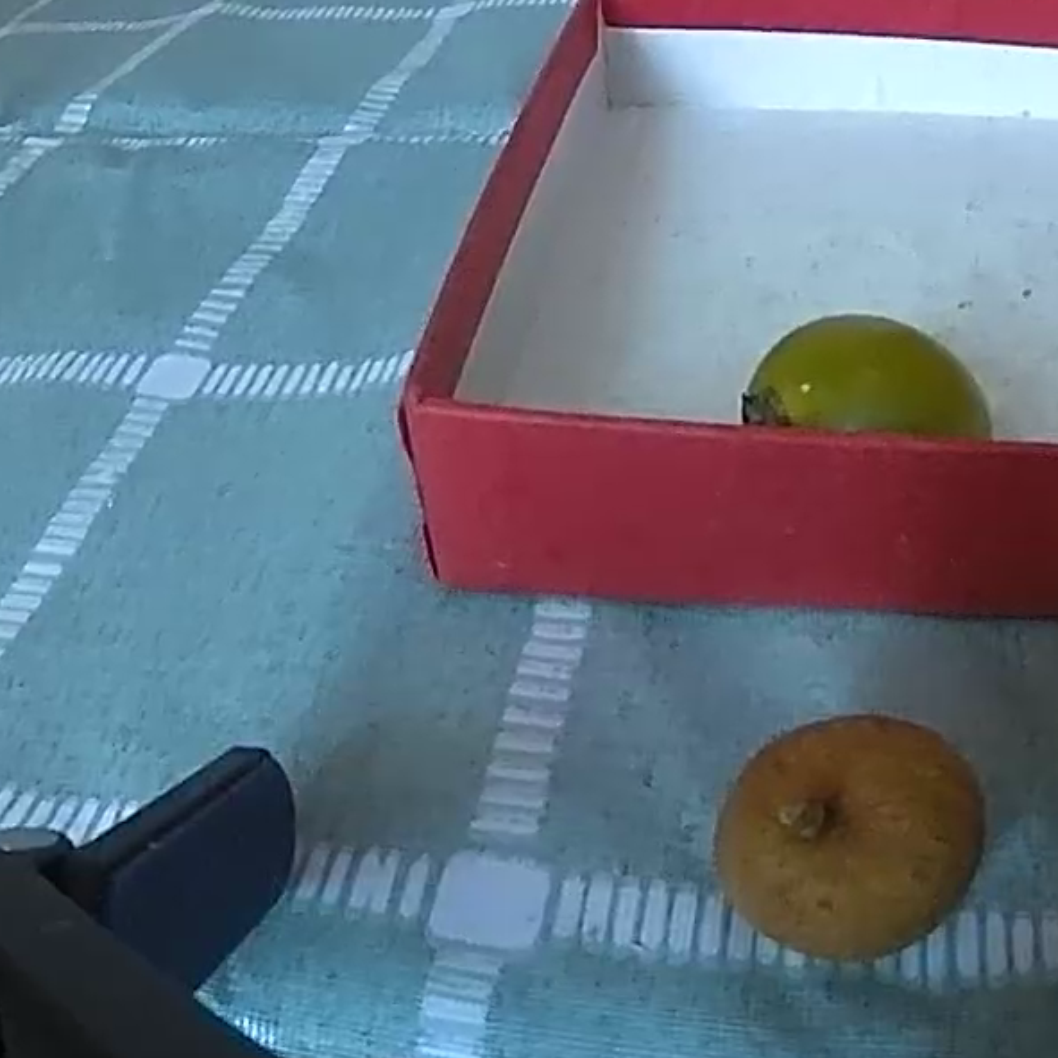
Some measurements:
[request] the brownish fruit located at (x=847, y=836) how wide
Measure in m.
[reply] 0.028 metres.
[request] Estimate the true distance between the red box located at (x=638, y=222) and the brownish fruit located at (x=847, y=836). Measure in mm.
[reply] 174 millimetres.
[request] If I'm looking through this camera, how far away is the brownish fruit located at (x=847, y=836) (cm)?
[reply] 13.6 centimetres.
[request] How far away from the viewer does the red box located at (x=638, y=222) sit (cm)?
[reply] 28.3 centimetres.
